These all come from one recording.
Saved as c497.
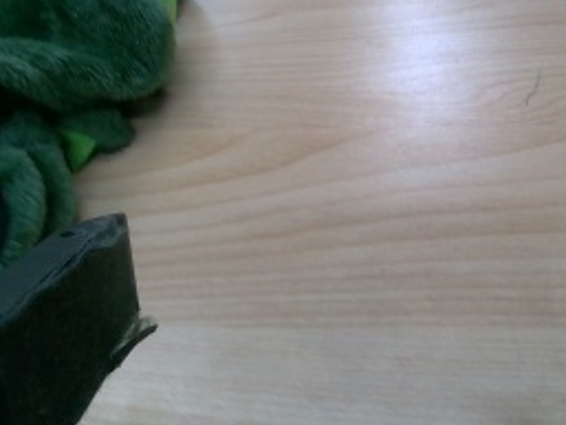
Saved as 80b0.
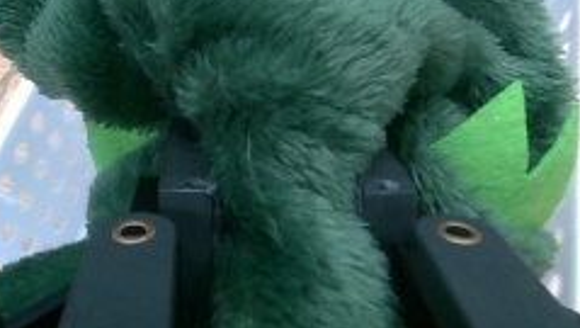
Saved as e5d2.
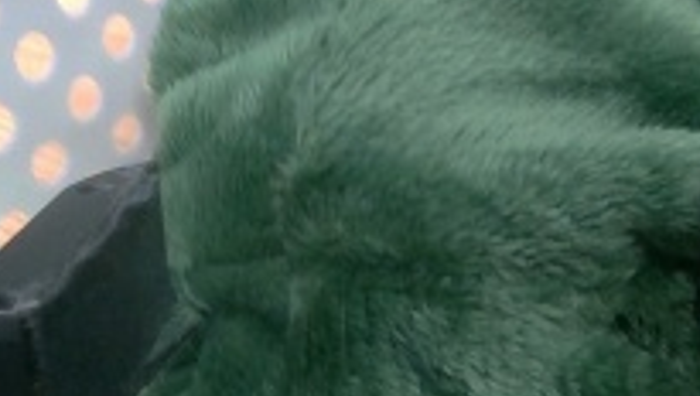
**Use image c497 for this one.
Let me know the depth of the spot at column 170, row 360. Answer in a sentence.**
The spot at column 170, row 360 has a depth from the camera of 5.5in.

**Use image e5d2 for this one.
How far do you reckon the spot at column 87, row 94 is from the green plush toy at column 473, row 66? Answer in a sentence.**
In the real scene, the spot at column 87, row 94 and the green plush toy at column 473, row 66 are separated by 3.2in, point to point.

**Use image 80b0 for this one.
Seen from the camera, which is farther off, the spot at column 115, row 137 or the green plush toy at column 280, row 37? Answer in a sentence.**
Comparing the spot at column 115, row 137 with the green plush toy at column 280, row 37, the object at greater depth is the spot at column 115, row 137.

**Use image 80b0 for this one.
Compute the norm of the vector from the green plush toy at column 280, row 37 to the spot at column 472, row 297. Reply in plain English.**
Straight-line distance, the green plush toy at column 280, row 37 to the spot at column 472, row 297: 1.6in.

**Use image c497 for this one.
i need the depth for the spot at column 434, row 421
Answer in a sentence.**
The distance from the camera to the spot at column 434, row 421 comes out to 4.6in.

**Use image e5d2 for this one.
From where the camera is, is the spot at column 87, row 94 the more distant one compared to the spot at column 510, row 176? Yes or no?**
yes

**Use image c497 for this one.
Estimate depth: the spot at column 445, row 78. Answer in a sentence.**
The z-distance from the camera to the spot at column 445, row 78 is 7.9in.

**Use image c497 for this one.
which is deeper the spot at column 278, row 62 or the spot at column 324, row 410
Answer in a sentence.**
Seen from the camera, of the spot at column 278, row 62 and the spot at column 324, row 410 the further one is the spot at column 278, row 62.

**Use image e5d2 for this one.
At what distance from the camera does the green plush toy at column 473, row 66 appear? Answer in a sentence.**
The camera is separated from the green plush toy at column 473, row 66 by 4.3in.

